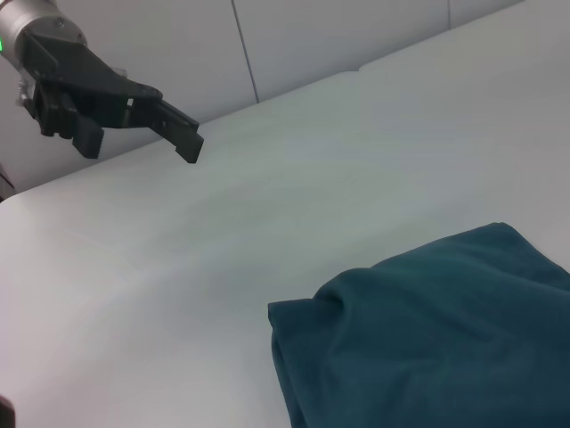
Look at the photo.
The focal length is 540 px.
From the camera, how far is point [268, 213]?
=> Point [268, 213] appears at a camera distance of 583 millimetres.
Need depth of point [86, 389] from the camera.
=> Looking through the camera, point [86, 389] is about 433 millimetres away.
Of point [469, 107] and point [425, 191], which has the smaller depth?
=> Of point [469, 107] and point [425, 191], nearest the camera position is point [425, 191].
